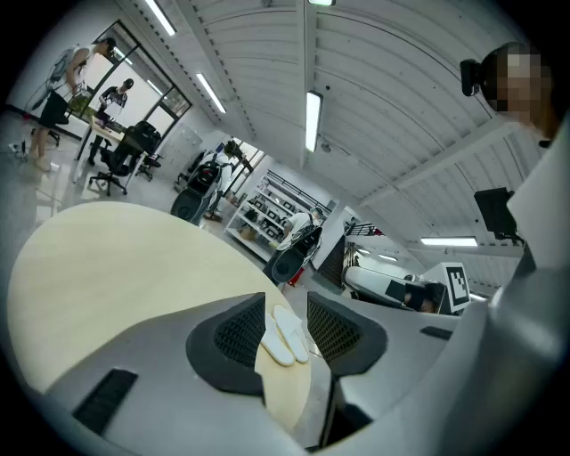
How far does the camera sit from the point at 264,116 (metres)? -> 2.66 m
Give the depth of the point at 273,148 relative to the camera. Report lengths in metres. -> 3.91 m
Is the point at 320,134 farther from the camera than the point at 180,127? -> no
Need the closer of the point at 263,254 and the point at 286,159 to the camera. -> the point at 263,254
